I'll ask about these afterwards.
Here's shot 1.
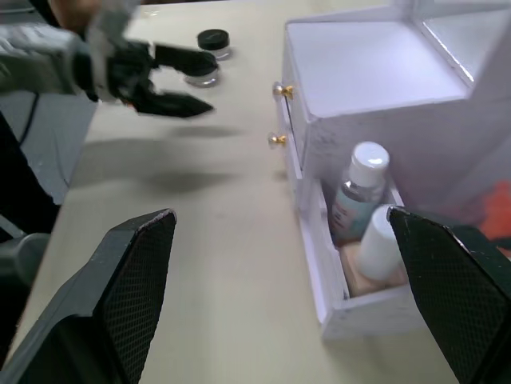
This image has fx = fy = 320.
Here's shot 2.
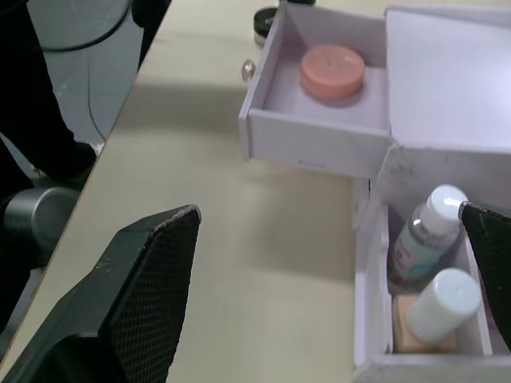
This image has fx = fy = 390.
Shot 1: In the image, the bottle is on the right.
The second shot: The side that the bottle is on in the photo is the right.
